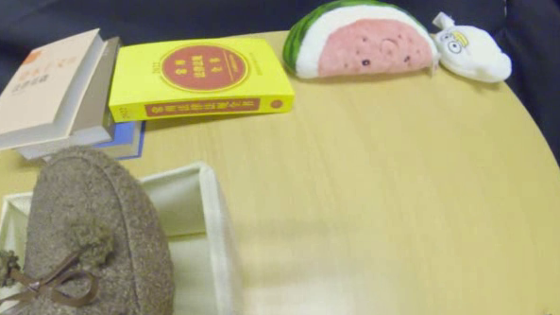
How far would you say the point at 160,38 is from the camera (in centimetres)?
65.0

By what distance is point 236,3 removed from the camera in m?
0.632

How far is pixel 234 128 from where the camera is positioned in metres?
0.435

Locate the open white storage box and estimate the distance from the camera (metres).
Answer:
(216, 227), 0.181 metres

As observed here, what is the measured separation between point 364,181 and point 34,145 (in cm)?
45.4

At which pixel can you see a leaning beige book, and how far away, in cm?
[46,90], 33.6 cm

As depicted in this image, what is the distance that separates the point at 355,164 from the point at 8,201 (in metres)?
0.398

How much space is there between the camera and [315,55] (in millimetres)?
460

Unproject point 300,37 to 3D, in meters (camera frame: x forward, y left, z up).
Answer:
(0.467, -0.050, 0.223)

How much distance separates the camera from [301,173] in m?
0.388

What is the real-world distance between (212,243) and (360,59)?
0.413 meters

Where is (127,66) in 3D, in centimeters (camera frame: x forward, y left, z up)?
(42.1, 22.5, 17.3)

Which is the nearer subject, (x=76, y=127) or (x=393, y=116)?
(x=76, y=127)

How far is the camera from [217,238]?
0.578ft

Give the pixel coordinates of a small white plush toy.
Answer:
(471, 52)

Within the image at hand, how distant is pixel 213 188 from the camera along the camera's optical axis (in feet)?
0.648

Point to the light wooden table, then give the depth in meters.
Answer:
(386, 246), 0.328 meters

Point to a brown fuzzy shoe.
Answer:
(98, 251)

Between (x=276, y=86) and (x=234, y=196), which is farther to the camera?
(x=276, y=86)

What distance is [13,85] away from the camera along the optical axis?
360 millimetres

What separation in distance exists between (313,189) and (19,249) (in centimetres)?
32.4

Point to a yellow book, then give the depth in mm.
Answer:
[200,78], 419 mm

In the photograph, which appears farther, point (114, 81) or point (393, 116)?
point (393, 116)
